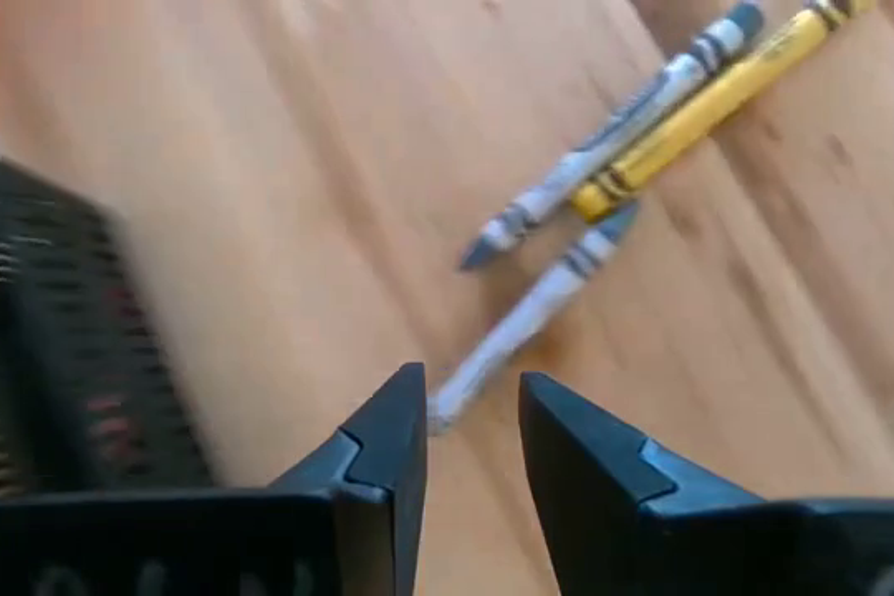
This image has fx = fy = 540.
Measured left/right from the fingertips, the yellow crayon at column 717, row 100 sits 5.8 centimeters to the right.
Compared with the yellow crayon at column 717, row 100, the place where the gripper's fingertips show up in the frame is lower.
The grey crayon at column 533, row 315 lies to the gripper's right.
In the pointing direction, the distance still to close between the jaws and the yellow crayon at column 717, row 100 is 4.3 centimeters.
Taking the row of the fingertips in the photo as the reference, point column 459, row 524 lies below it.
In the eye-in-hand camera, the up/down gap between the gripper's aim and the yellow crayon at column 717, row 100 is 5.6 centimeters up.
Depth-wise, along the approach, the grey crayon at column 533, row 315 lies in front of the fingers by 3.6 centimeters.
